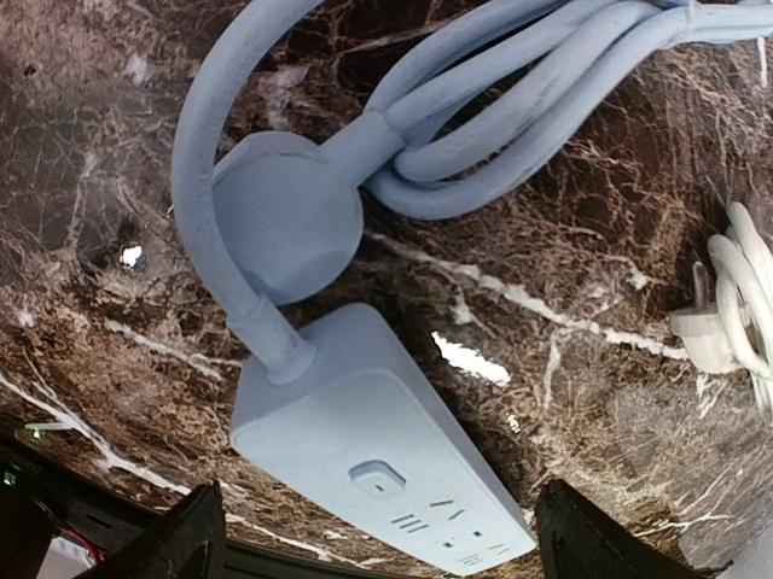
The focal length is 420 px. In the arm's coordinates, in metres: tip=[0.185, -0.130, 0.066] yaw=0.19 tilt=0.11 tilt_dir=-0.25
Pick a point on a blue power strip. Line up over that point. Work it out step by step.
Blue power strip: pixel (375, 465)
Spot straight below the gripper: (383, 486)
Error right in the image ≈ -0.002 m
Error up in the image ≈ 0.007 m
Image right, in the arm's axes = (cos(yaw), sin(yaw)) = (cos(0.19), sin(0.19)) = (0.982, 0.189)
Image up, in the arm's axes = (-sin(yaw), cos(yaw)) = (-0.189, 0.982)
Move = error right × image right + error up × image up = -0.002 × (0.982, 0.189) + 0.007 × (-0.189, 0.982) = (-0.003, 0.006) m
New position = tip + move = (0.185, -0.130) + (-0.003, 0.006) = (0.182, -0.124) m
Length of the move = √((-0.003)² + 0.006²) = 0.007 m
Lined up before the move (within 0.02 m)? 0.007 < 0.02, so yes
